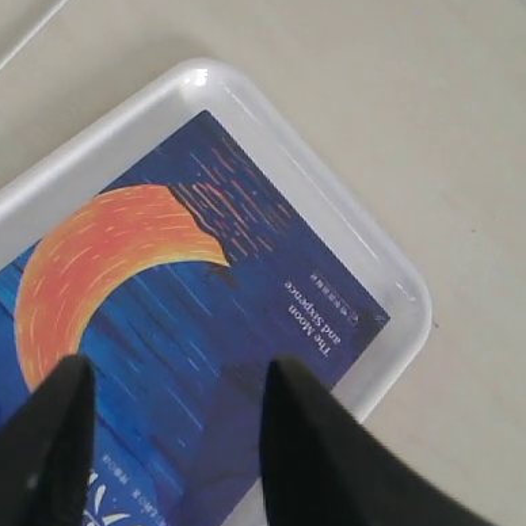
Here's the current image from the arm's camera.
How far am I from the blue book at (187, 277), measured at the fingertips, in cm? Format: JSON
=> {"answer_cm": 19.8}
